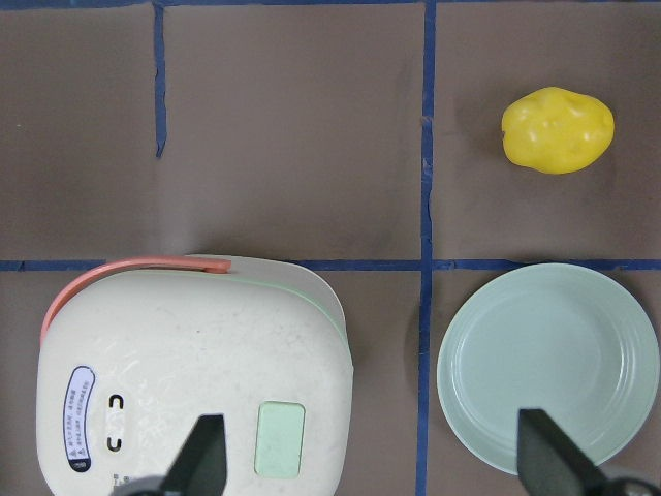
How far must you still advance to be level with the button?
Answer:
4.2 in more.
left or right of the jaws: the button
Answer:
Hmm, left.
